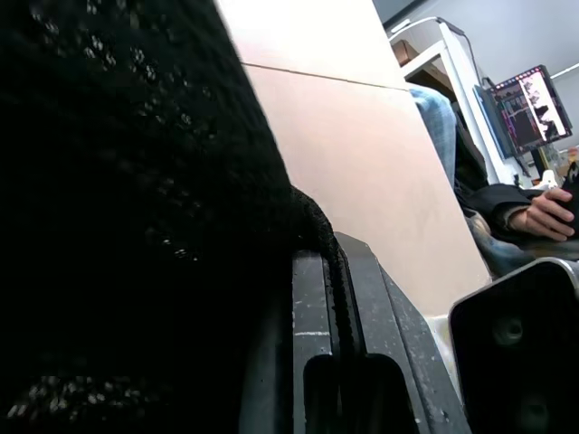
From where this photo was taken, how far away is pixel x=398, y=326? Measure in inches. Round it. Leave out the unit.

2

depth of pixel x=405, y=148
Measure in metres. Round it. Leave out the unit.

0.48

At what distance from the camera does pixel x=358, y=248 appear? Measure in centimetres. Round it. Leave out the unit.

7

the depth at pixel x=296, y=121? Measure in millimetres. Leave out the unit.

312

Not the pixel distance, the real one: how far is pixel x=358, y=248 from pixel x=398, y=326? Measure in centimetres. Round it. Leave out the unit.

2

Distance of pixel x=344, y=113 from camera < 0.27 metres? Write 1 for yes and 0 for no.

0

